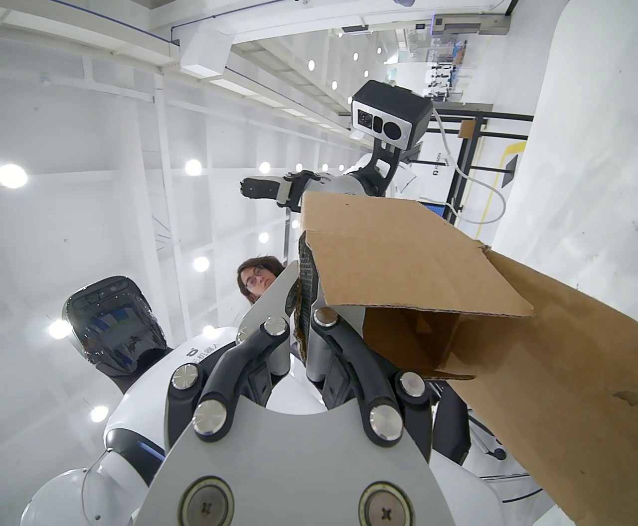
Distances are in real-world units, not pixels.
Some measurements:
Q: distance between the point at (153, 294) and the point at (216, 319)? Round it. Tell me briefly. Estimated: 4 ft.
If I'm looking through this camera, how far away is the point at (153, 294)? Round it. Tell me briefly. Its depth is about 11 ft.
For the point at (216, 319) and the point at (410, 10), whose distance to the camera is larger? Tell me briefly. The more distant is the point at (216, 319).
Is the point at (90, 272) less than 23 ft away from where the picture was taken? Yes or no? yes
